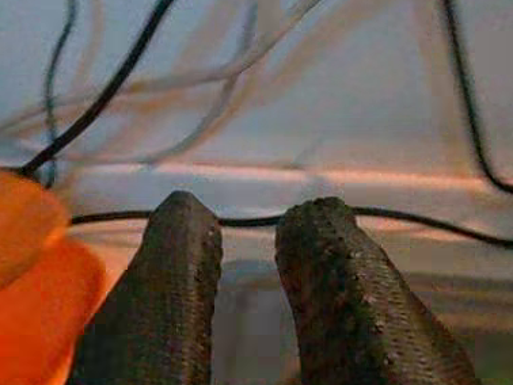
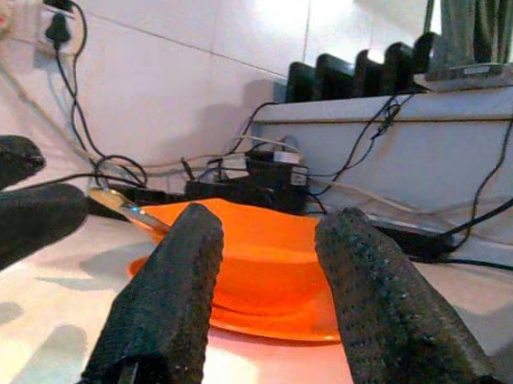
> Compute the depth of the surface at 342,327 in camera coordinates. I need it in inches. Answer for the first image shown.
2.8 inches
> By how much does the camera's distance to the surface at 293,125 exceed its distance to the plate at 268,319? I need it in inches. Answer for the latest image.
21.4 inches
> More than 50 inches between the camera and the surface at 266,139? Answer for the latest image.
no
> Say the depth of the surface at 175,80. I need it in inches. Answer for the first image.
13.3 inches
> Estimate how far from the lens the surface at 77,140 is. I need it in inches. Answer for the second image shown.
25.5 inches
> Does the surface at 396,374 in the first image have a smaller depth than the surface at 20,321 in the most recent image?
yes
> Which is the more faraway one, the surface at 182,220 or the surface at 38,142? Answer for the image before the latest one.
the surface at 38,142
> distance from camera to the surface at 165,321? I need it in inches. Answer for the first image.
2.6 inches
